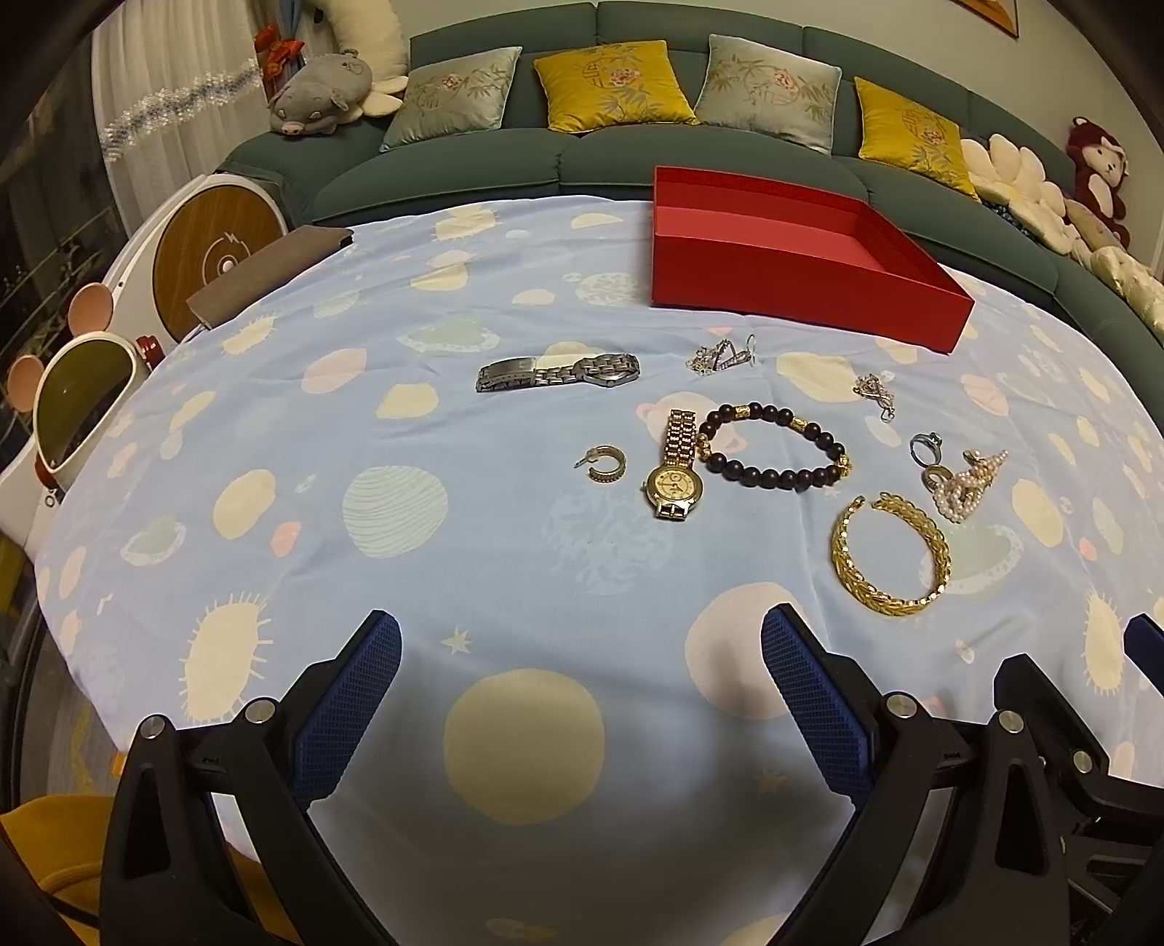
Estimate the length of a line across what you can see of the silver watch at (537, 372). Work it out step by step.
Physical span ≈ 8.6 cm
Edges: (478, 375), (639, 369)
Span in the image = sqrt((639 - 478)^2 + (375 - 369)^2) = 161 px
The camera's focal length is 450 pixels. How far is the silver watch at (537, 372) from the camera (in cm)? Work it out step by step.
Depth = focal length * physical span / span in the image = 450 * 8.6 / 161 = 24.0 cm
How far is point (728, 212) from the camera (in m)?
0.410
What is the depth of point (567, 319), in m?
0.270
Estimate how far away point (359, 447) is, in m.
0.207
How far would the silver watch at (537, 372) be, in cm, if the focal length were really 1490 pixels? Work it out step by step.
Depth = focal length * physical span / span in the image = 1490 * 8.6 / 161 = 79.6 cm
